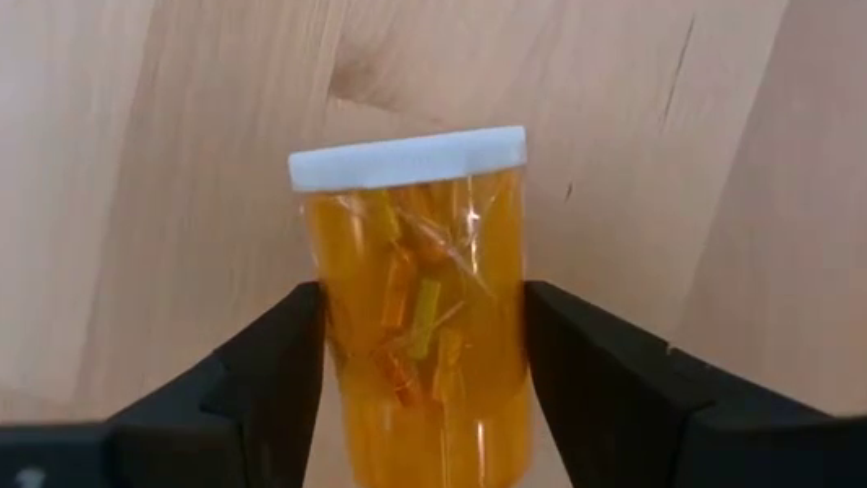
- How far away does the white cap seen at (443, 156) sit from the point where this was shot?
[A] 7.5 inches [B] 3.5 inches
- B
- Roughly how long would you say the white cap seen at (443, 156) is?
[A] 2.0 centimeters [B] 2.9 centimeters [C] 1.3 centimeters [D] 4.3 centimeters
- D
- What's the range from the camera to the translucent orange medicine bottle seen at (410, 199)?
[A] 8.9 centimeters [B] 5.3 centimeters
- A
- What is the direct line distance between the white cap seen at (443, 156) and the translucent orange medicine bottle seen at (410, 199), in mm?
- 9 millimeters
